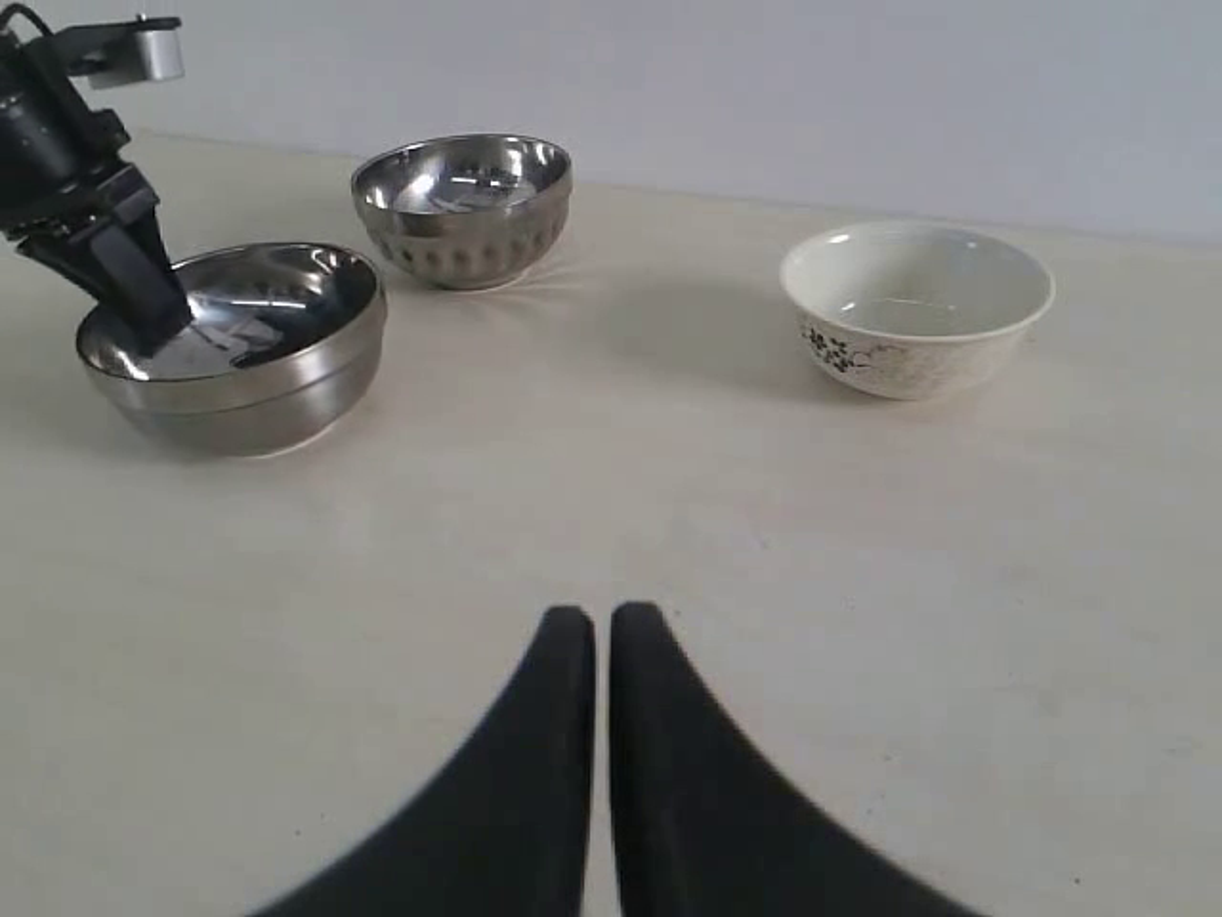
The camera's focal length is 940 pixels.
Q: Can the hand, opened 20 centimetres, get around the plain steel bowl at pixel (503, 180)?
A: yep
Q: Not the length, the width: how wide is the white bowl at pixel (913, 310)? Tell me briefly.
A: Best guess: 10.7 centimetres.
Q: Tell me the distance from the camera to the plain steel bowl at pixel (503, 180). Answer in a sentence.
A: The depth is 62.0 centimetres.
Q: what's the real distance the plain steel bowl at pixel (503, 180) to the white bowl at pixel (913, 310)
Tell me briefly.
A: Looks like 27.6 centimetres.
